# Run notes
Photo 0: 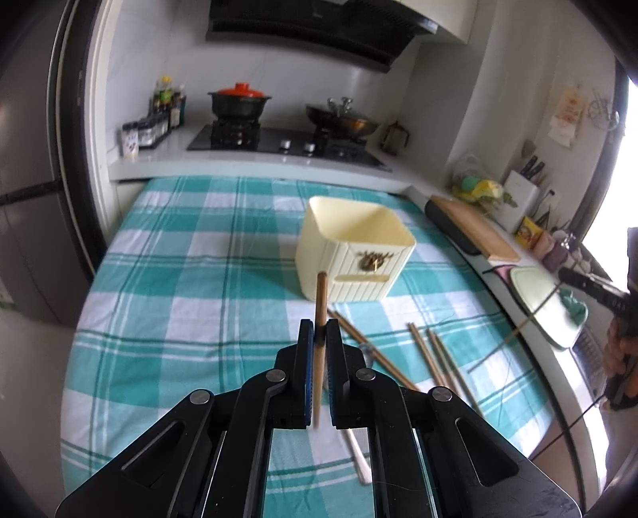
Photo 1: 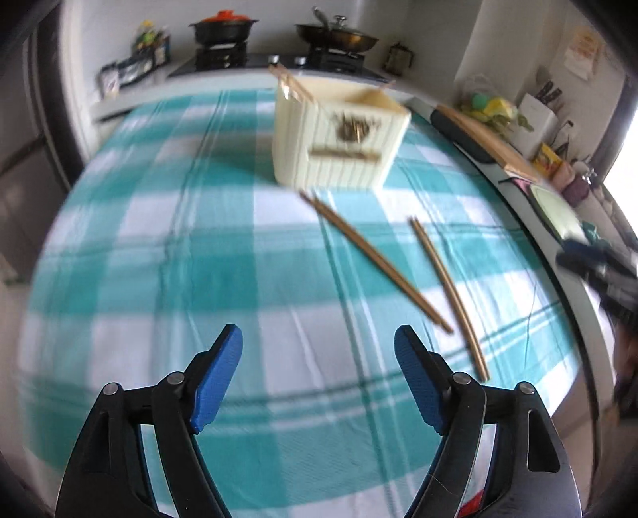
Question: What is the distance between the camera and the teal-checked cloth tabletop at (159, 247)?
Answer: ~232 millimeters

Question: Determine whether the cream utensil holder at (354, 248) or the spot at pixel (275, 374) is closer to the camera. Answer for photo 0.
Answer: the spot at pixel (275, 374)

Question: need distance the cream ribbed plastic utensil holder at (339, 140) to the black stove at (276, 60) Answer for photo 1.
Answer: ~605 millimeters

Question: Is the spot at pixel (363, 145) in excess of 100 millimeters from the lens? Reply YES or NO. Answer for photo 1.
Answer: YES

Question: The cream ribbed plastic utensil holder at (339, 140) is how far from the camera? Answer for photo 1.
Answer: ~263 millimeters

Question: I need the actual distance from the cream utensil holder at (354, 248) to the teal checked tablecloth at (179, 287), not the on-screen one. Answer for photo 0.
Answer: ~276 millimeters

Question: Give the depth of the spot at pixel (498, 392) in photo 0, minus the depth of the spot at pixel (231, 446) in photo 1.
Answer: 173 millimeters

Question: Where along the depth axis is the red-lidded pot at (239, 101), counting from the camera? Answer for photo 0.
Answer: ~697 millimeters

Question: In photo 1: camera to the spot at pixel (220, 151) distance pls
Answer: ~350 millimeters

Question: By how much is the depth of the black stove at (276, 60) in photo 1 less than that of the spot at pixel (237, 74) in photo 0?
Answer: 285 millimeters

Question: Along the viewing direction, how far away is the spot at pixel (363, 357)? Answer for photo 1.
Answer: ~204 millimeters

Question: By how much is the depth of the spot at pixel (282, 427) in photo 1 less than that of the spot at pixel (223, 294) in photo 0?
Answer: 203 millimeters

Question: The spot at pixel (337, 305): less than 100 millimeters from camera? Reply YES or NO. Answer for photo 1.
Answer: NO

